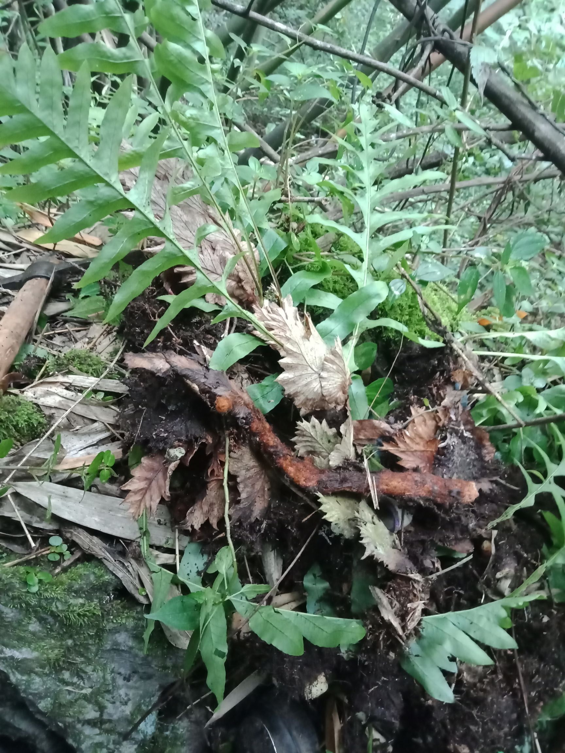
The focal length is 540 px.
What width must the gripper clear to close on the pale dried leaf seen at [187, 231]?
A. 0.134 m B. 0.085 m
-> B
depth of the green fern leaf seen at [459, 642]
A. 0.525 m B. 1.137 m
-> A
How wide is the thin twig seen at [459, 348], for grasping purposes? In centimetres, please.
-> 0.7 cm
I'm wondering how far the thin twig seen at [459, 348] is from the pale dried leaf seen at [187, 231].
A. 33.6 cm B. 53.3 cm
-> A
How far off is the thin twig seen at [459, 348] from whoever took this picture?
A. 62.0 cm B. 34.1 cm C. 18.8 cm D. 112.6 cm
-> A
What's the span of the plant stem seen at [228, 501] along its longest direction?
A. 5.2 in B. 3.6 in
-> A
